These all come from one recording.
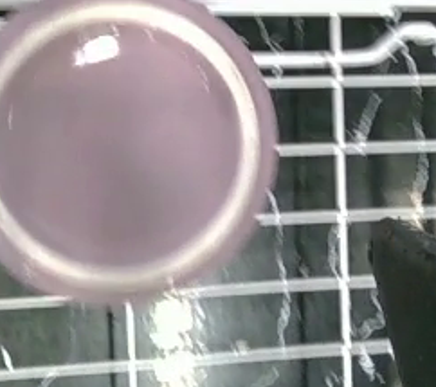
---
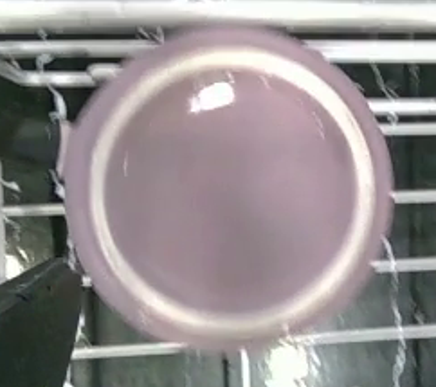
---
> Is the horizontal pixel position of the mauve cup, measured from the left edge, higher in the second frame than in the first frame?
yes
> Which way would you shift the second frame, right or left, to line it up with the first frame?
left
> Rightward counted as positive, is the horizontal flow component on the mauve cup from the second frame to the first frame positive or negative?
negative
